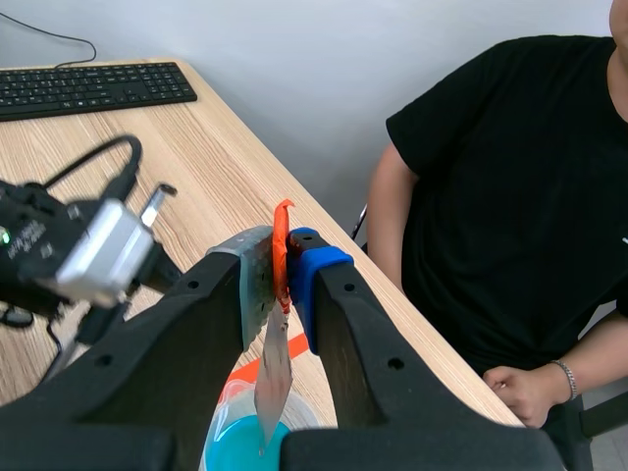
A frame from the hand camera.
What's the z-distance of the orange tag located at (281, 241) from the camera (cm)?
The orange tag located at (281, 241) has a depth from the camera of 12 centimetres.
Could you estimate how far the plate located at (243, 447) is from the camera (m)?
The distance from the camera to the plate located at (243, 447) is 0.34 metres.
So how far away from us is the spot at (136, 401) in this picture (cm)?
In this image, the depth of the spot at (136, 401) is roughly 6 centimetres.
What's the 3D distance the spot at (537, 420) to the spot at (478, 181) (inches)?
Going straight from the spot at (537, 420) to the spot at (478, 181) covers 15 inches.
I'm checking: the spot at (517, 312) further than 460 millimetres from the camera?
yes
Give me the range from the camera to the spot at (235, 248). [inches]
In this image, the depth of the spot at (235, 248) is roughly 4 inches.
